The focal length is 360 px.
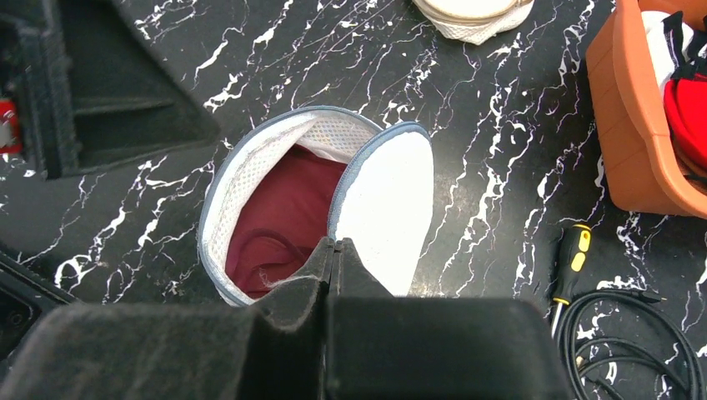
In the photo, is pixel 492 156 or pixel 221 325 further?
pixel 492 156

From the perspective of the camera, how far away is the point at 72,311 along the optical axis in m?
0.033

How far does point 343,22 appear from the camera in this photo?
17.66 inches

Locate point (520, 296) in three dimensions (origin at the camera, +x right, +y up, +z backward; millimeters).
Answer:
(172, -95, -371)

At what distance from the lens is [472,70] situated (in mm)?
444

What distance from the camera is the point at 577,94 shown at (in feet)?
1.467

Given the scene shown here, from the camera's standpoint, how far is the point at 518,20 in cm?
45.7

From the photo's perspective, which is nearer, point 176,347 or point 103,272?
point 176,347

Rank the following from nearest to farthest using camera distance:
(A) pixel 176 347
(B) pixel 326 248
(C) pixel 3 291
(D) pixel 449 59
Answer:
(A) pixel 176 347
(B) pixel 326 248
(C) pixel 3 291
(D) pixel 449 59

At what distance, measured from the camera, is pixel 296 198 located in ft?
0.960

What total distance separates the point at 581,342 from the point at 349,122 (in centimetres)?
32.3

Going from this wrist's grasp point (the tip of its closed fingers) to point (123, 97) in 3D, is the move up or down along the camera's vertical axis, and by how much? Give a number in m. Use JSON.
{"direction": "up", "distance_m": 0.061}

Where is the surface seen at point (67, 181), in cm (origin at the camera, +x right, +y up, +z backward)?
(-29.4, 2.3, -36.5)

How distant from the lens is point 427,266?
0.372 meters

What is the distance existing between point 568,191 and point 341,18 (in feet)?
1.119

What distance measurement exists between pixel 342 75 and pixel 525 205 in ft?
0.843

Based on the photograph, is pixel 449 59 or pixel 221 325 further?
pixel 449 59

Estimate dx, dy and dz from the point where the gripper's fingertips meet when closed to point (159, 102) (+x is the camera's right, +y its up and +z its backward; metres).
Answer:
(-0.078, 0.062, -0.008)

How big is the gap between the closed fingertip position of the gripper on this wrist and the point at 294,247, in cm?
13.5

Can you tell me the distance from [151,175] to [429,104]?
0.317 meters

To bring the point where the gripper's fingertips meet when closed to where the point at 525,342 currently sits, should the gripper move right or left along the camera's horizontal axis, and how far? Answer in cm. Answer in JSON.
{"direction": "right", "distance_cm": 2.3}

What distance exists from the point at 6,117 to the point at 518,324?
174 millimetres

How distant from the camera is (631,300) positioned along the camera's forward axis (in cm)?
36.6

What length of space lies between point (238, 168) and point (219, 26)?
10.73 inches

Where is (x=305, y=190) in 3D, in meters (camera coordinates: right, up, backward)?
(-0.040, 0.011, -0.296)

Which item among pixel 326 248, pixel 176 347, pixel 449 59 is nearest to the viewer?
pixel 176 347

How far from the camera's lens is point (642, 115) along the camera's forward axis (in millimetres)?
317
